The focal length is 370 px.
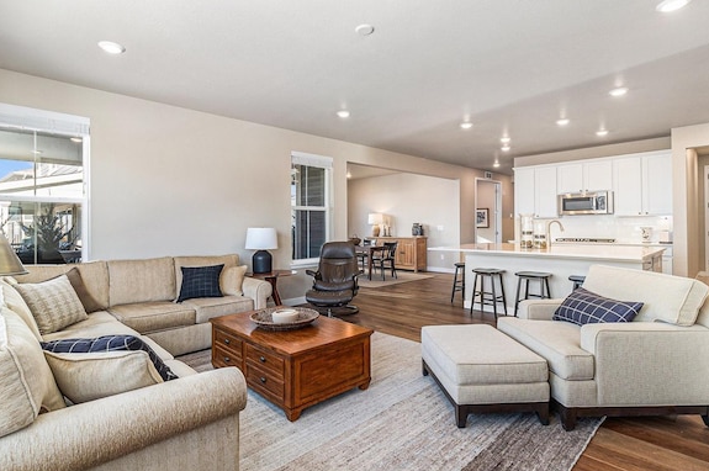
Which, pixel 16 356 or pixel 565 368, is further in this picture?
pixel 565 368

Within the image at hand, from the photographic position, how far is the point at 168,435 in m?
1.29

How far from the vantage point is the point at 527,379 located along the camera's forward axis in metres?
2.28

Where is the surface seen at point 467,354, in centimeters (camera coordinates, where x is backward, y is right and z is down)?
(-237, 71, 75)

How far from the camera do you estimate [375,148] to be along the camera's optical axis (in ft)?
22.5

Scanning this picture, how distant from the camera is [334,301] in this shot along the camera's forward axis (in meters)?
4.56

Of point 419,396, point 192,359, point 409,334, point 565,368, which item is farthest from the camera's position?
point 409,334

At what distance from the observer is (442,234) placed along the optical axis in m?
9.70

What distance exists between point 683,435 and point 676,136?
206 inches

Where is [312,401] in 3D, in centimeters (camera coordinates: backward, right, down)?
(-246, -28, 109)

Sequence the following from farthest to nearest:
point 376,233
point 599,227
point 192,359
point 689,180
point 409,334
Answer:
point 376,233
point 599,227
point 689,180
point 409,334
point 192,359

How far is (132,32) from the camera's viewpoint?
2695mm

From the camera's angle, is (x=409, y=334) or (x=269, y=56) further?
(x=409, y=334)

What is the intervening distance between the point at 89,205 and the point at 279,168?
2442 mm

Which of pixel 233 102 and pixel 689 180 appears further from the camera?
pixel 689 180

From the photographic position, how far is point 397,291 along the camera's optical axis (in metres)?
6.96

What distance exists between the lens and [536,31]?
2.77 m

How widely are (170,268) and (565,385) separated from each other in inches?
148

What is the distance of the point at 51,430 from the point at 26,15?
9.26ft

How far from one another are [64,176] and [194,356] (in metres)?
2.31

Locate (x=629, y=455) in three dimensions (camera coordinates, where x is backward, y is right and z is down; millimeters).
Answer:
(-2022, 1446, 1160)

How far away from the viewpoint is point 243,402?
1483mm

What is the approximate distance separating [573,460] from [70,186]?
4.78 metres
